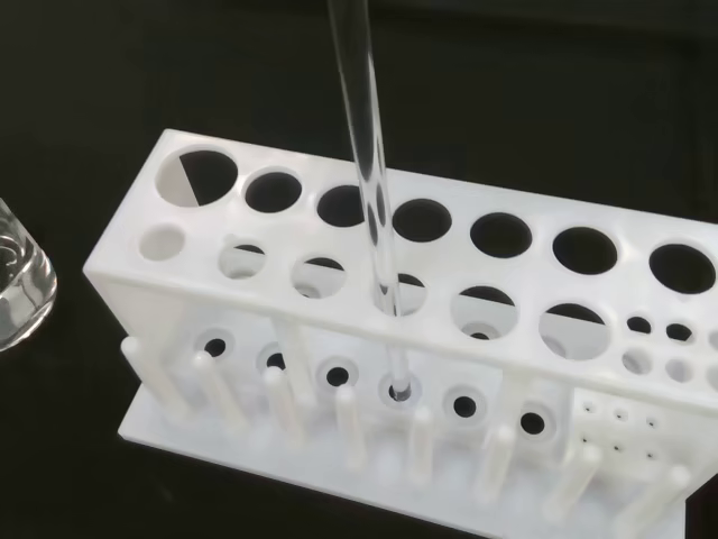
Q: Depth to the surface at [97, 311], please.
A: Depth: 0.334 meters.
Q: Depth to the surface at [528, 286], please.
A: Depth: 0.225 meters.
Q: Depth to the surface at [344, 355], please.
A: Depth: 0.309 meters.
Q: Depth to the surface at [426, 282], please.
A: Depth: 0.229 meters.
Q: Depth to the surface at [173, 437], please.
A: Depth: 0.292 meters.
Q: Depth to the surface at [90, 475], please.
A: Depth: 0.289 meters.
